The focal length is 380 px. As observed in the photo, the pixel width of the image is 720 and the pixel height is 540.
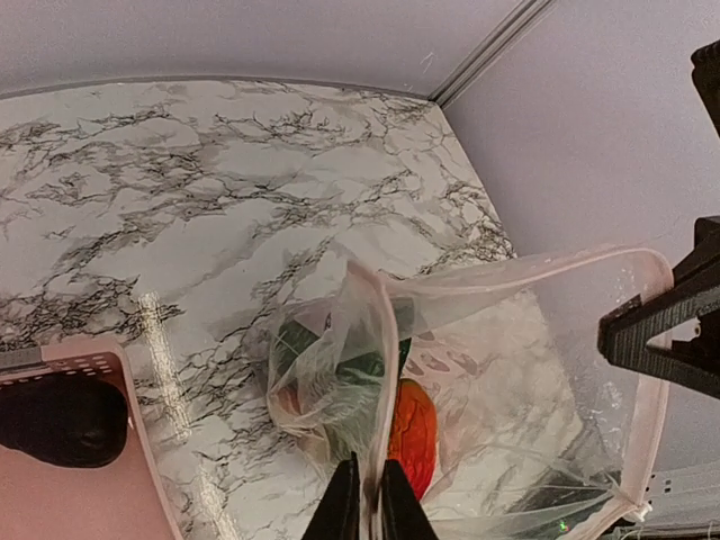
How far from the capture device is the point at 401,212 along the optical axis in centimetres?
53.7

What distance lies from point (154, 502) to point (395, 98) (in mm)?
699

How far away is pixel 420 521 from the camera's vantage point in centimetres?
6.3

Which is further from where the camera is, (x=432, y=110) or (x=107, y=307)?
(x=432, y=110)

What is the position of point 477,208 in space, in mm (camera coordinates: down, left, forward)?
(-121, -195, 645)

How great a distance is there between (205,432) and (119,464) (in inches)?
3.38

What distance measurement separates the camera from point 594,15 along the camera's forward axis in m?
0.457

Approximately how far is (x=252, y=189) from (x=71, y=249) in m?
0.217

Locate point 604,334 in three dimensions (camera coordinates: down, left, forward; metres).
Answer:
(0.021, -0.088, 0.121)

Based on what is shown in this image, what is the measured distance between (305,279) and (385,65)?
1.418ft

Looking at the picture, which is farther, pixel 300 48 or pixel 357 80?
pixel 357 80

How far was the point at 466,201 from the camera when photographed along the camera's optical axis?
633 millimetres

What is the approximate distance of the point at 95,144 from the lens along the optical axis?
33.8 cm

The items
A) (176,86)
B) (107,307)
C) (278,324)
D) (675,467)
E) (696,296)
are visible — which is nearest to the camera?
(696,296)

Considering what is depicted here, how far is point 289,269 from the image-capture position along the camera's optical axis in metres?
0.413

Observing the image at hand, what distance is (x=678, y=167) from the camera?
42.6 cm

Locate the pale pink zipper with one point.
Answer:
[390, 340]

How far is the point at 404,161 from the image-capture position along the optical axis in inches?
23.12
